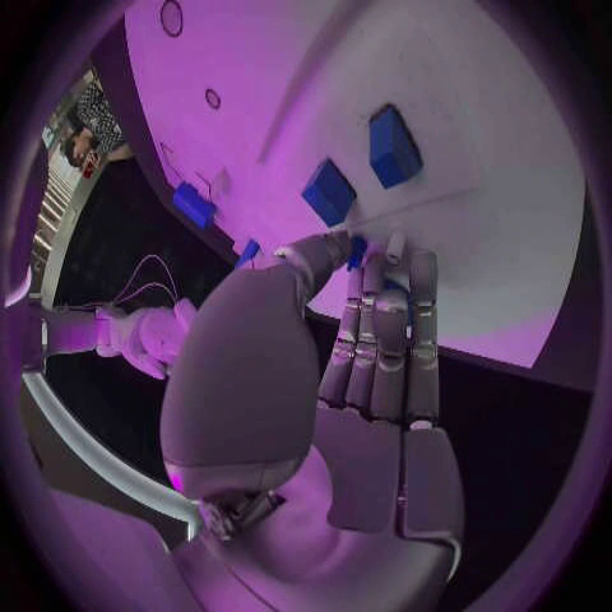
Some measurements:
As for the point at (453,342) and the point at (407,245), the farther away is the point at (453,342).
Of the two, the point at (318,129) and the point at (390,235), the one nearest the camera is the point at (318,129).
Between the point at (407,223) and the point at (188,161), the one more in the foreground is the point at (407,223).
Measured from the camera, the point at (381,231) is 98 millimetres away.
